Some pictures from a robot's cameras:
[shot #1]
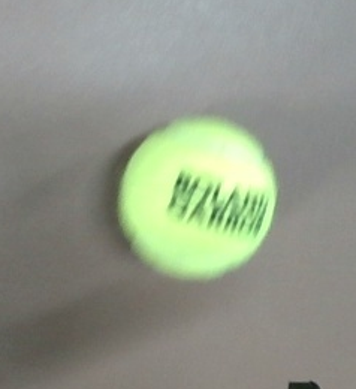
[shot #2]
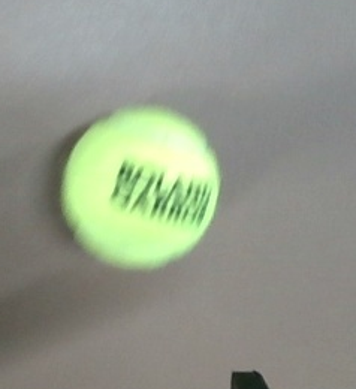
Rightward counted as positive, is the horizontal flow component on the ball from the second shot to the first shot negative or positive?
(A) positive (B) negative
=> (A) positive
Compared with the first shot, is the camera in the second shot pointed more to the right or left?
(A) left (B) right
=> (B) right
